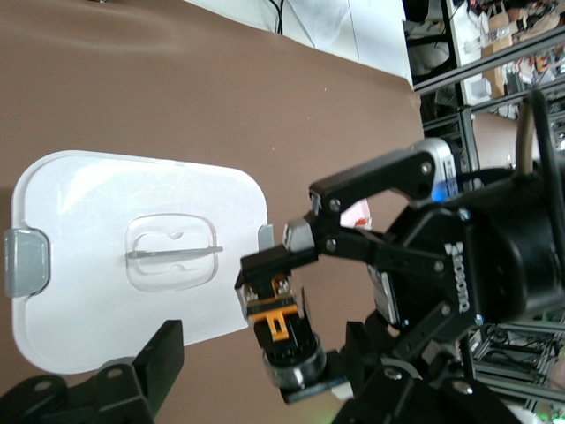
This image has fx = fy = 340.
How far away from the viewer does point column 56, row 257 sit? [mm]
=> About 345 mm.
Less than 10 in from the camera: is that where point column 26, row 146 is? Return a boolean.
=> False
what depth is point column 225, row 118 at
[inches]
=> About 27.6 in.
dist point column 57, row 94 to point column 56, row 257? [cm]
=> About 28.6 cm.
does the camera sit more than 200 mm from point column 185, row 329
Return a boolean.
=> True
